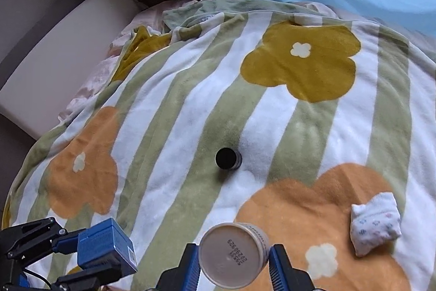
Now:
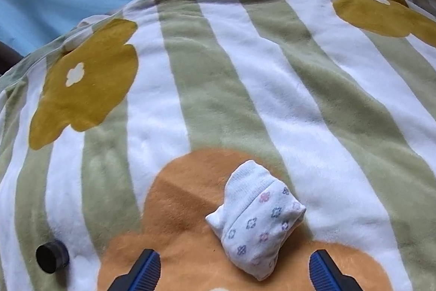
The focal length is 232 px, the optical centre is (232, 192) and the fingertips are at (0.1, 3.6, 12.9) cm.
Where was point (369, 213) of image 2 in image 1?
[425, 264]
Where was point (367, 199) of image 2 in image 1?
[429, 256]
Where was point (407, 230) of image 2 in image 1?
[435, 289]
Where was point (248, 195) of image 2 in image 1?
[382, 208]
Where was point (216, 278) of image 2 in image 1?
[334, 240]
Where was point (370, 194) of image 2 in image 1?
[431, 256]
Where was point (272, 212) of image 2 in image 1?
[387, 224]
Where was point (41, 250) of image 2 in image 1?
[227, 152]
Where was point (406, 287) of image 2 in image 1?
out of view
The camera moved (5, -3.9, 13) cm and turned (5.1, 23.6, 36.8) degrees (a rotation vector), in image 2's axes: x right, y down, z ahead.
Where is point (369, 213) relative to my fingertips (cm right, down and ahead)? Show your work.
Match in image 1: (425, 264)
Lens distortion: too large to triangulate
Depth ≈ 16.3 cm
Right of the camera ≈ 11.1 cm
Down from the camera ≈ 1.7 cm
Offset = (right, down, depth) − fingertips = (11.1, 1.7, 16.3) − (0.1, 3.6, 12.9) = (11.0, -1.9, 3.4) cm
Between the fingers? no
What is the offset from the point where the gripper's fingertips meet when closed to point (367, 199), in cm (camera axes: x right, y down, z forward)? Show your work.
Match in image 1: (429, 256)
Lens distortion: too large to triangulate
Depth ≈ 16.8 cm
Right of the camera ≈ 11.1 cm
Down from the camera ≈ 0.5 cm
Offset = (right, down, depth) − fingertips = (11.1, 0.5, 16.8) − (0.1, 3.6, 12.9) = (11.0, -3.1, 3.9) cm
Between the fingers? no
